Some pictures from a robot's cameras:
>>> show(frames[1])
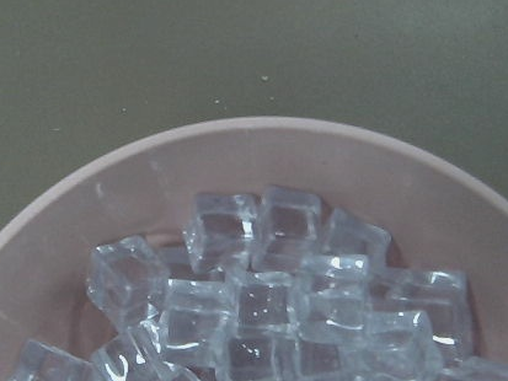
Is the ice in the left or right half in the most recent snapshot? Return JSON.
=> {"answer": "left"}
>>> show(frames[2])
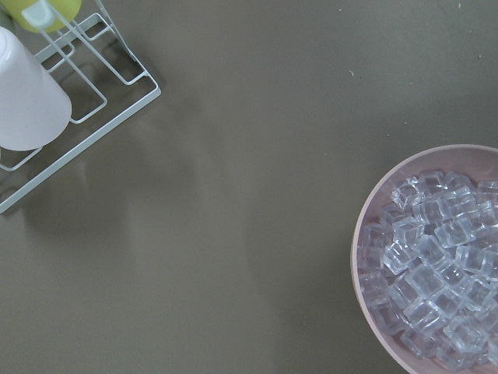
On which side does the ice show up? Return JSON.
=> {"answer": "right"}
